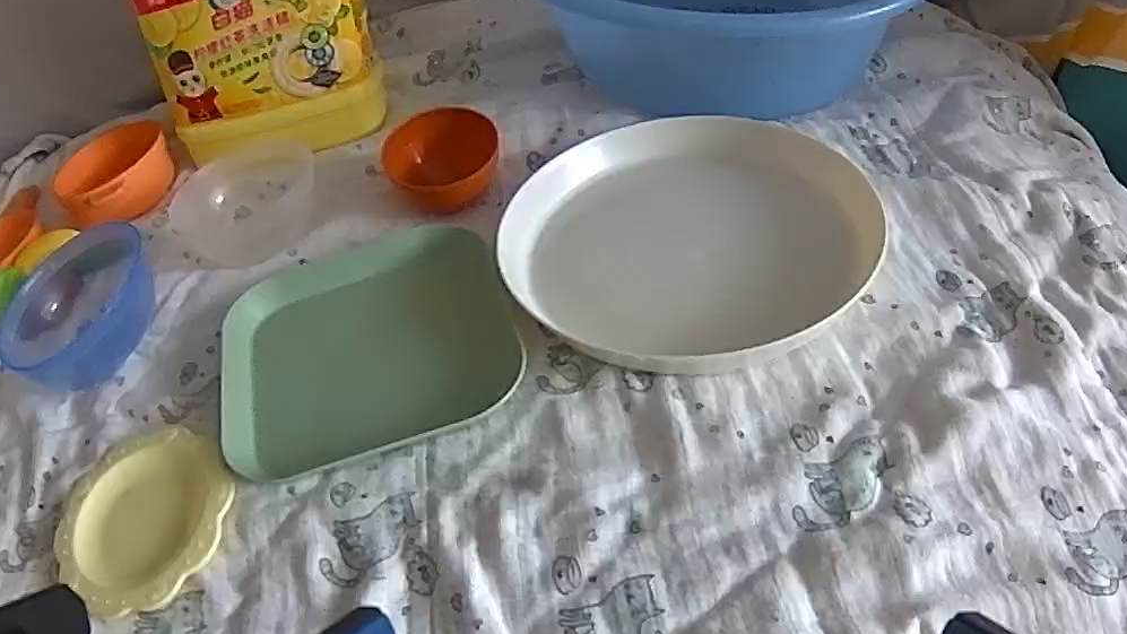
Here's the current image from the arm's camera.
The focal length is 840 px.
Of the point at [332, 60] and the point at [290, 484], the point at [332, 60] is higher.
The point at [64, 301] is 0.023m above the bed.
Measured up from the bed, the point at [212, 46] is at 0.089m.
